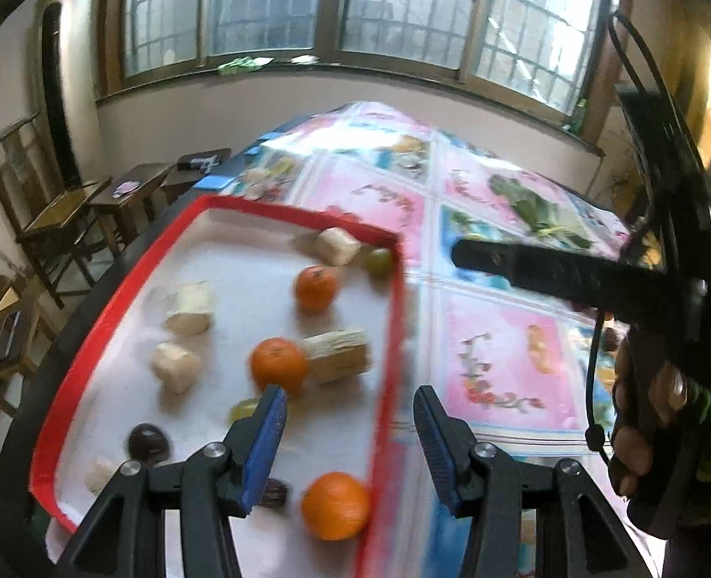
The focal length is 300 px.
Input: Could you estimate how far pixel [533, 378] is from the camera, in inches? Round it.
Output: 8 in
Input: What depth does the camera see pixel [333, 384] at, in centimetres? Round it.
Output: 19 cm
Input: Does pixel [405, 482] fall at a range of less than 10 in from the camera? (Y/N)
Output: Y
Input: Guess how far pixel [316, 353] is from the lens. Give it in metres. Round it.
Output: 0.17 m
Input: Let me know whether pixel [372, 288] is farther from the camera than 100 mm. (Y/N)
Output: Y
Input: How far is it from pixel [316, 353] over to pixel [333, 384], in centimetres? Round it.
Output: 3 cm
